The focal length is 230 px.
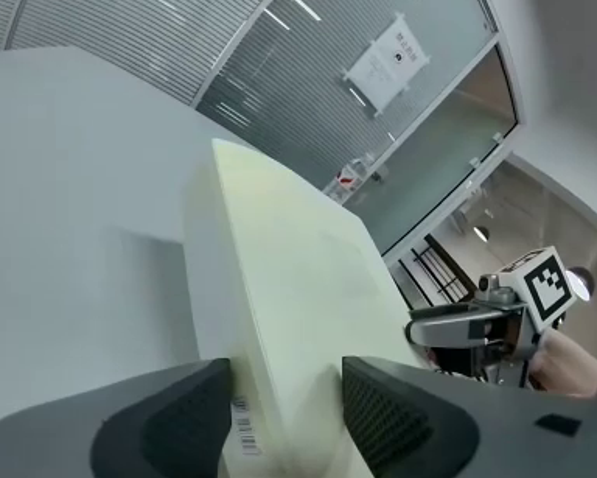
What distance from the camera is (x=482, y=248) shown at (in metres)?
3.614

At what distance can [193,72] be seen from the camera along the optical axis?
912mm

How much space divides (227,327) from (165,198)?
22.8cm

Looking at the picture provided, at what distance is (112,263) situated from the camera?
0.523 feet

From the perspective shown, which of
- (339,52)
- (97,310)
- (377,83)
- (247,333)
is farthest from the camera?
(377,83)

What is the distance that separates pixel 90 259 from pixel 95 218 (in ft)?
0.160

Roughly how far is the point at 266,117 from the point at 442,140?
1413mm

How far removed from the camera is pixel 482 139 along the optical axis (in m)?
1.727

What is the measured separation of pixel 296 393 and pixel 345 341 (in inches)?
1.75

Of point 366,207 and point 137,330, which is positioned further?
point 366,207

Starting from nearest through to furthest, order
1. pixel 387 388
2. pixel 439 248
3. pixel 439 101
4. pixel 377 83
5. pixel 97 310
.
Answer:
pixel 387 388 → pixel 97 310 → pixel 377 83 → pixel 439 101 → pixel 439 248

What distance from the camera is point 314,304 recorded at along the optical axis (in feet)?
0.405

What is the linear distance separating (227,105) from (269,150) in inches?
13.21

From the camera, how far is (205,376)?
74mm

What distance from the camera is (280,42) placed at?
933mm

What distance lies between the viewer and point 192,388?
63 millimetres

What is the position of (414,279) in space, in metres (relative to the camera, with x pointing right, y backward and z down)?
(1.195, -2.265, 0.411)

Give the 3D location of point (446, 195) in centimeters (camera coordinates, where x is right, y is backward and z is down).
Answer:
(139.4, -199.5, -41.5)

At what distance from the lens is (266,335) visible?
0.097m

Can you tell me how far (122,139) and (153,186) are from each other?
0.369ft

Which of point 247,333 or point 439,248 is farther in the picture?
point 439,248

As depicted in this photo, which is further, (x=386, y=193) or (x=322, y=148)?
(x=386, y=193)

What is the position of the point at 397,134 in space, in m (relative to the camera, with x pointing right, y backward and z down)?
(0.640, -1.397, -0.676)
